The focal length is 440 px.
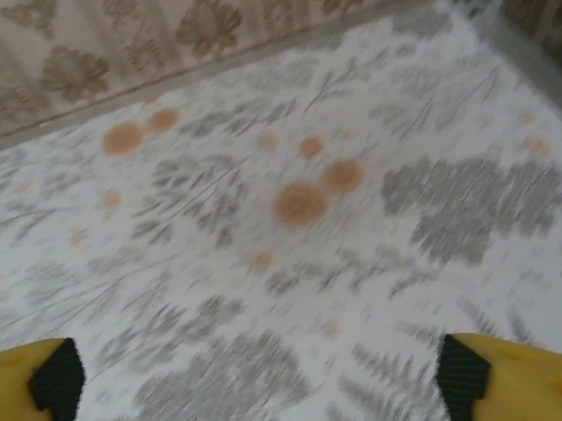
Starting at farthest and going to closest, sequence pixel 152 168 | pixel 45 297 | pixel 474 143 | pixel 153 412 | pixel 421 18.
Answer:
pixel 421 18
pixel 152 168
pixel 474 143
pixel 45 297
pixel 153 412

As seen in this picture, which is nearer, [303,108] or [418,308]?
[418,308]

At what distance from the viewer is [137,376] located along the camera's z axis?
11.17 inches

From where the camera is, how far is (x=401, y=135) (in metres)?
0.35

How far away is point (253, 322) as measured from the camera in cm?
29.2

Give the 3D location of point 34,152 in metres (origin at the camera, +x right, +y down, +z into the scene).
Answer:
(-0.235, -0.055, 0.401)

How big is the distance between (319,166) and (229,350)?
0.15 m

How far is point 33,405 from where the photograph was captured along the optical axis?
75 mm

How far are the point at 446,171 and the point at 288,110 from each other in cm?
14.0

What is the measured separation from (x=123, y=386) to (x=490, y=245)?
0.26 m

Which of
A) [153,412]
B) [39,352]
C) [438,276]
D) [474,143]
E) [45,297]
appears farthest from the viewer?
[474,143]

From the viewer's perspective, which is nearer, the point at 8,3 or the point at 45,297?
the point at 45,297

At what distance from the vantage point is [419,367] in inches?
10.49

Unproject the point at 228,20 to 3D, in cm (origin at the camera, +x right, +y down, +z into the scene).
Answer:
(-5.2, -18.7, 42.3)

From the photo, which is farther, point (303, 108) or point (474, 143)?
point (303, 108)

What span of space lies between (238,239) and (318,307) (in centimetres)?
7.8

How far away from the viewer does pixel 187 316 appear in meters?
0.30

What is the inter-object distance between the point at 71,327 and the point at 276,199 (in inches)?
6.87

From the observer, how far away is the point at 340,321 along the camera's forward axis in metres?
0.29

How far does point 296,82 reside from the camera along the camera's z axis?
1.319ft

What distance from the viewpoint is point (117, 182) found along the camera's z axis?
1.211 feet

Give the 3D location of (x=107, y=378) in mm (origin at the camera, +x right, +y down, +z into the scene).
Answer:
(-114, 110, 285)

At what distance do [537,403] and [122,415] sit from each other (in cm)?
26.6
